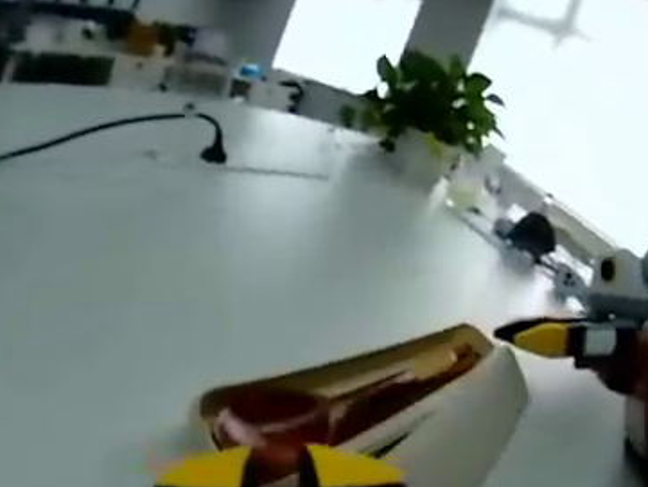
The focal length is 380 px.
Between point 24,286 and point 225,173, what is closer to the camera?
point 24,286

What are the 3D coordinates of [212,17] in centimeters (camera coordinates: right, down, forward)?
(-142.8, -319.7, 438.8)

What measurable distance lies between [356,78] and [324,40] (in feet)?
2.240

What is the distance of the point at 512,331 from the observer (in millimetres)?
286

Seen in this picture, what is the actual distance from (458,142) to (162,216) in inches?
33.77

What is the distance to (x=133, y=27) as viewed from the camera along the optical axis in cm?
213.8

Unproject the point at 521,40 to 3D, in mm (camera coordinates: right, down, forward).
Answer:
(1473, -1506, 2185)

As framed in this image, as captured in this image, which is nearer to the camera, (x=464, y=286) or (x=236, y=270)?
(x=236, y=270)

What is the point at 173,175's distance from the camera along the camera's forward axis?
0.397 m

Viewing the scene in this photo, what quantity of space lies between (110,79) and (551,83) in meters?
3.077

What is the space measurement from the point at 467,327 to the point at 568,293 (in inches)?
19.70

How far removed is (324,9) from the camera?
3496 mm

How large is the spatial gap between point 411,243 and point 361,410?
0.347 meters

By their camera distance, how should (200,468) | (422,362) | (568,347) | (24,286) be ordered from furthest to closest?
1. (568,347)
2. (422,362)
3. (24,286)
4. (200,468)

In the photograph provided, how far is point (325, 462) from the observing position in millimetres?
97

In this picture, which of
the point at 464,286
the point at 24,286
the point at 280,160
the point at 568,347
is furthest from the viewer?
the point at 280,160

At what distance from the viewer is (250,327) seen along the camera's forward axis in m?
0.222

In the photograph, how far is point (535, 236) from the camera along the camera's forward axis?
0.784 metres

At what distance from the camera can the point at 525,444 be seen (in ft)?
0.701

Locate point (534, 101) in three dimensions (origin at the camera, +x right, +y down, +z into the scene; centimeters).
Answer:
(147.8, -101.3, 219.9)

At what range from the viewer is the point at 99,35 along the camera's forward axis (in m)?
2.219

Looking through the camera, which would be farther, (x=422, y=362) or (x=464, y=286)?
(x=464, y=286)

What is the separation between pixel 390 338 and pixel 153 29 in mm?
2885
